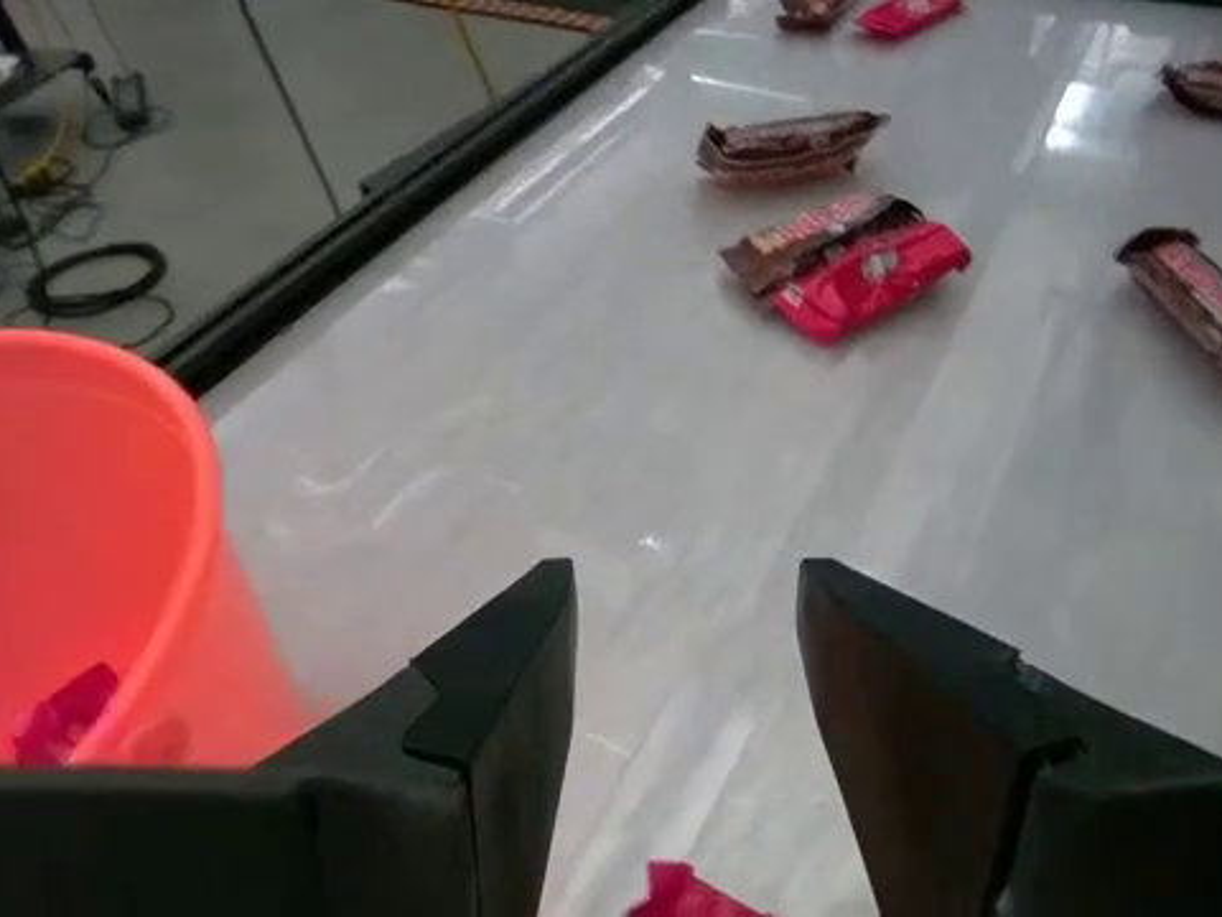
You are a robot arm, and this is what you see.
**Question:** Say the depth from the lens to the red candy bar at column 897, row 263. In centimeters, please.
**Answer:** 34.5 centimeters.

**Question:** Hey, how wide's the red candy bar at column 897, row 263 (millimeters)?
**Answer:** 34 millimeters.

